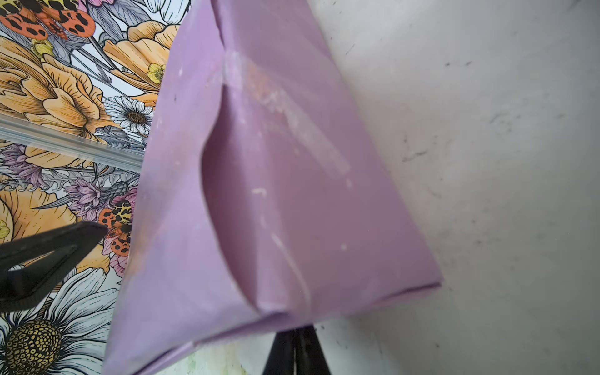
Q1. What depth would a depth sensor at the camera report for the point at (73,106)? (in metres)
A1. 0.481

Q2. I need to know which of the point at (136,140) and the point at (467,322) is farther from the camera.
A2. point at (136,140)

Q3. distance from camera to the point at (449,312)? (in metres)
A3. 0.079

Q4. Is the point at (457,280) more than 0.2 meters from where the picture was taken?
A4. No.

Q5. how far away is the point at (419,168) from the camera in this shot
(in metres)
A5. 0.095

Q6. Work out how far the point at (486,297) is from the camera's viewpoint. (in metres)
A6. 0.073

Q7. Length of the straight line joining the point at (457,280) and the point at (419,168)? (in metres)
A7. 0.045

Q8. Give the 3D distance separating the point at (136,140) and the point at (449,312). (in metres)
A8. 0.764

